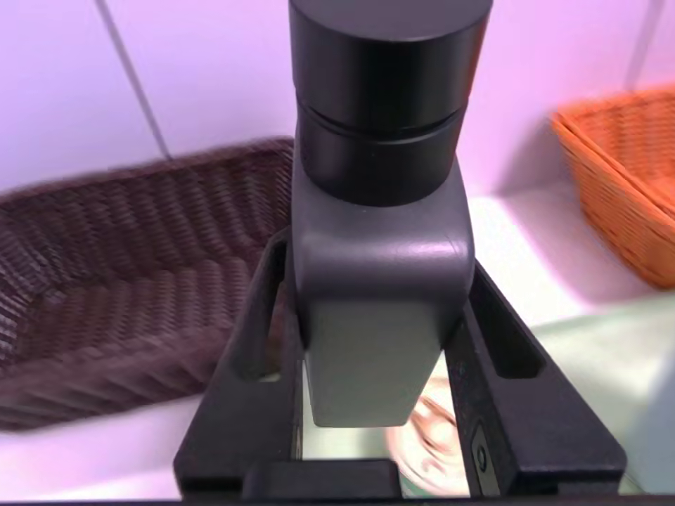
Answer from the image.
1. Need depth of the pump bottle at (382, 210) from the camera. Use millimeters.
Approximately 98mm
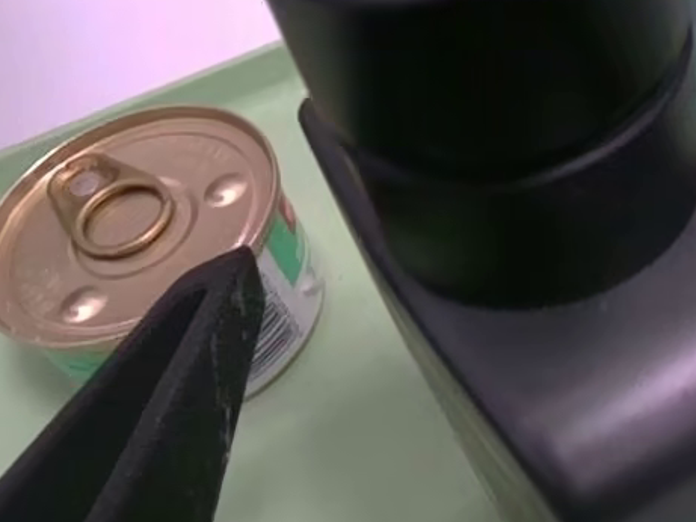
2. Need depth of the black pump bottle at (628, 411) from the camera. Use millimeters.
Approximately 79mm
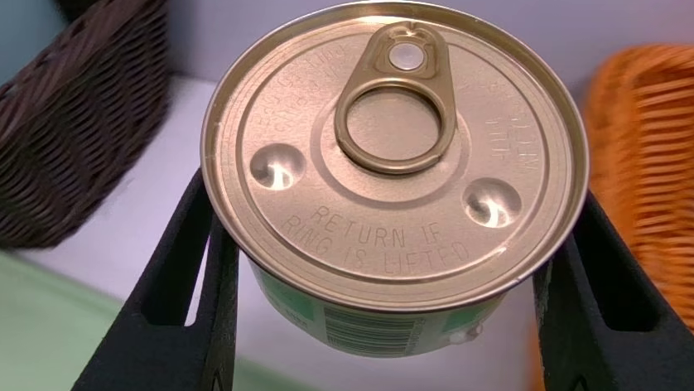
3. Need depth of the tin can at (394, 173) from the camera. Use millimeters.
Approximately 92mm
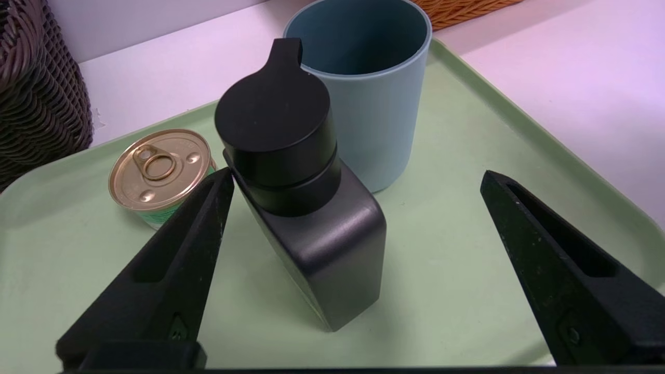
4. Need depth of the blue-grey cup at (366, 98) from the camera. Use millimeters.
Approximately 151mm
